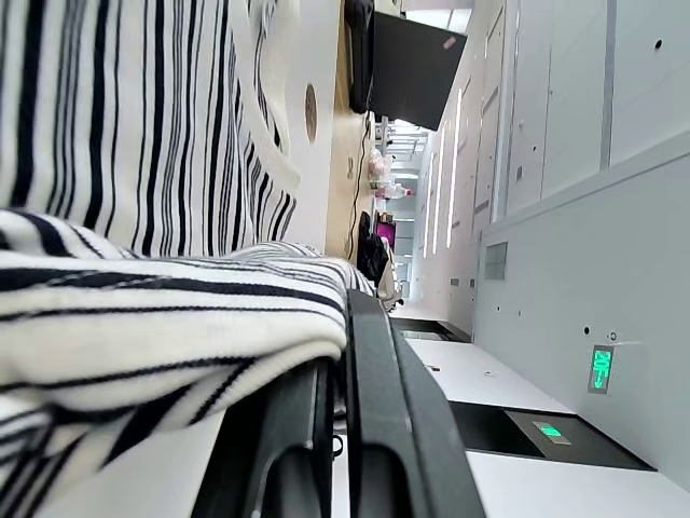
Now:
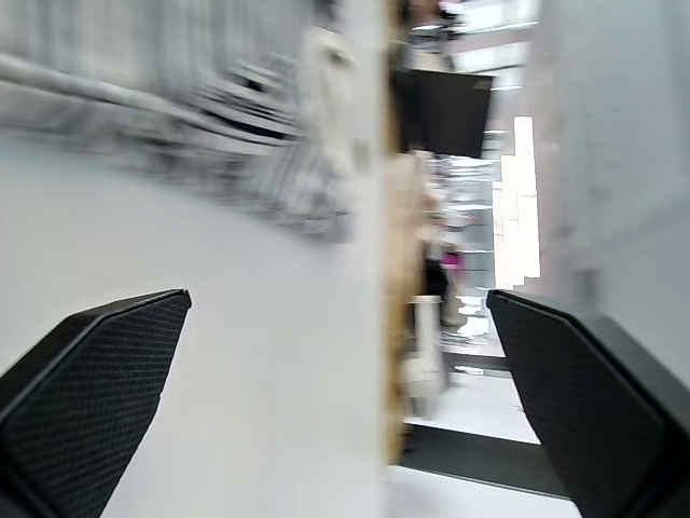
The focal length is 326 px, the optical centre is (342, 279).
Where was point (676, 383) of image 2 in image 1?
on the gripper
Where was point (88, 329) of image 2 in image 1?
on the gripper
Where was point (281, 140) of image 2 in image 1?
moved
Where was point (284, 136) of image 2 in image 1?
moved
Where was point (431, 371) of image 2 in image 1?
hidden
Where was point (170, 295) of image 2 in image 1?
on the gripper
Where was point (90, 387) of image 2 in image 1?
on the gripper
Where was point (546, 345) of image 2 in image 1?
on the gripper
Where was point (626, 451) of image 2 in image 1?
on the gripper
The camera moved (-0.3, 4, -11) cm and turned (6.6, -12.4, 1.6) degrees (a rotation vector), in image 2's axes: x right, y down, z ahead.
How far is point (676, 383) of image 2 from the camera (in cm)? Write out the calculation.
Same point in image 1: it moves with the camera, so can't triangulate
Estimated depth ≈ 5.3 cm
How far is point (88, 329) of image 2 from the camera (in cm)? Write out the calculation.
Same point in image 1: it moves with the camera, so can't triangulate
Estimated depth ≈ 6.2 cm
